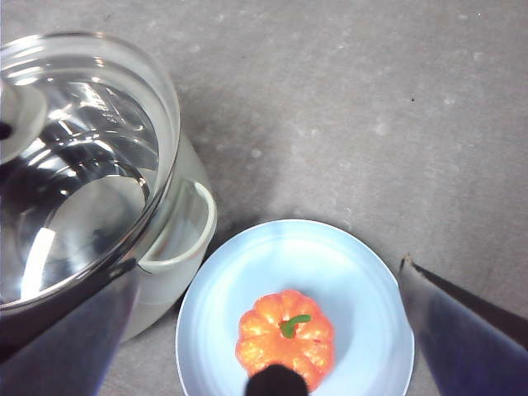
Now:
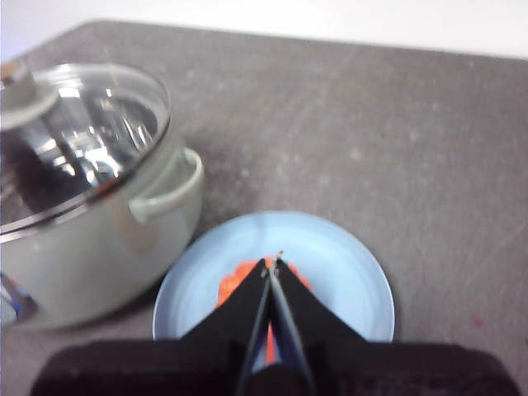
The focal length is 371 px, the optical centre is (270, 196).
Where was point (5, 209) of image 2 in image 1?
[6, 224]
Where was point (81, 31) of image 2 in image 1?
out of view
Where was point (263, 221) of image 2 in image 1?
[277, 229]
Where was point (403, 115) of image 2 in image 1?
[439, 69]
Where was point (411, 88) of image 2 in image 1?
[451, 25]
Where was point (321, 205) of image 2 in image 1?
[340, 197]
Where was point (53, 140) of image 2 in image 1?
[41, 140]
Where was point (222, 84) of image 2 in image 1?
[222, 14]
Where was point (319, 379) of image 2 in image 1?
on the gripper
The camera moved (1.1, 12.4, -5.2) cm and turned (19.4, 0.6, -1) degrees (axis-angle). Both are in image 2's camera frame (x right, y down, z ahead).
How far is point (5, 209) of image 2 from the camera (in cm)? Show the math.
In image 1: (6, 224)
Lens distortion: small
Corrected for the turn = (6, 224) rotated by (-19.4, -0.6, 1) degrees = (-25, 354)
Parallax in y = 354 - 209 = 145 px
Pixels from centre = 354 - 196 = 158 px
Depth = (focal length × move down - pixels from centre × move ahead) / parallax = (371 × 12.4 - 158 × (-5.2)) / 145 = (4600.4 - (-821.6)) / 145 = 5422 / 145 = 37.4 cm
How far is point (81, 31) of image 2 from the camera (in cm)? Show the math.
In image 1: out of view, so can't triangulate
Depth ≈ 89.7 cm
